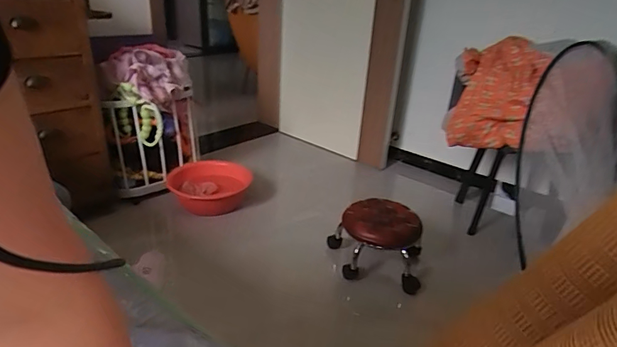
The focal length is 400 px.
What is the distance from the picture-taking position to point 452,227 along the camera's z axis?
5.921 feet

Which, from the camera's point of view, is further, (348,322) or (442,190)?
(442,190)

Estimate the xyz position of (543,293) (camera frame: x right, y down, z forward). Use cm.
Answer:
(28.6, 14.6, 48.8)

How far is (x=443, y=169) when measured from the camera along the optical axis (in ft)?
7.100

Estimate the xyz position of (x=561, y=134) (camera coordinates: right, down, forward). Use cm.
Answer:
(77.8, -12.1, 123.7)

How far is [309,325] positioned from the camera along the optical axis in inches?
60.92

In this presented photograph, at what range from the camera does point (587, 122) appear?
118.2cm

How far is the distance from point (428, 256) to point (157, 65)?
1.430 meters

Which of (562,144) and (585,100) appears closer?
(585,100)

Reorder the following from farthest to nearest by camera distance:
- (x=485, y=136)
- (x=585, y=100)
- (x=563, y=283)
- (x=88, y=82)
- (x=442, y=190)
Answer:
(x=442, y=190) → (x=88, y=82) → (x=485, y=136) → (x=585, y=100) → (x=563, y=283)

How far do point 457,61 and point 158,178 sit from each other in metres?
1.372

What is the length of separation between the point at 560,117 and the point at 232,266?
1.322 metres

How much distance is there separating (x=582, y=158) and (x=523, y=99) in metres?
0.261

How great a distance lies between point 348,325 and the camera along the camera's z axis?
1.489 meters

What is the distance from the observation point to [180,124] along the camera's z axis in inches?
74.80

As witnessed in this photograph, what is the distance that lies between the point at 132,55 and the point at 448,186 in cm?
161.5

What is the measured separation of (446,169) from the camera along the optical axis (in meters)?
2.149

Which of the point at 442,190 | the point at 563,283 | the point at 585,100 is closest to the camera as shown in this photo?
the point at 563,283

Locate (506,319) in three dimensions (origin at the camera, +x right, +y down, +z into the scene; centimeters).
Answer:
(26.5, 19.5, 53.7)

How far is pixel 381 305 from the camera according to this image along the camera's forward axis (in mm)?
1442

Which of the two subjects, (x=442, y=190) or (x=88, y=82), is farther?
(x=442, y=190)

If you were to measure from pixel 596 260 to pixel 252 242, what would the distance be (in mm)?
1443

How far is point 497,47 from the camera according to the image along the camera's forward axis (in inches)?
57.94
